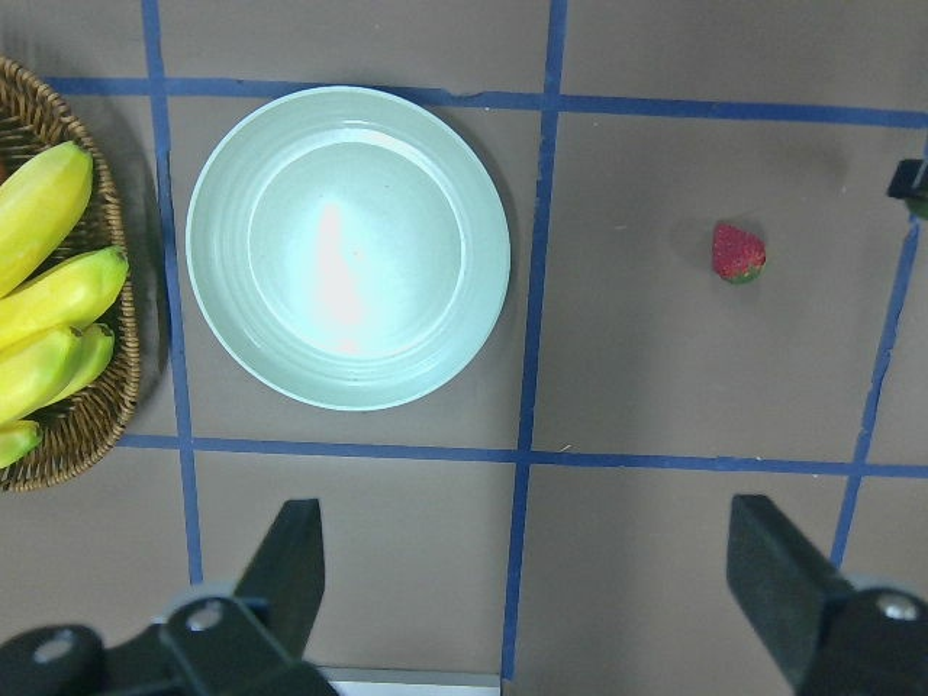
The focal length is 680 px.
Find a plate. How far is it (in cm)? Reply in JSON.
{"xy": [350, 232], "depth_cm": 42.8}
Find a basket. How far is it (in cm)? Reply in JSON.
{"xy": [84, 424], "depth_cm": 44.7}
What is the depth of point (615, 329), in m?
0.452
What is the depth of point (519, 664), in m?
0.531
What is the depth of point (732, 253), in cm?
41.8
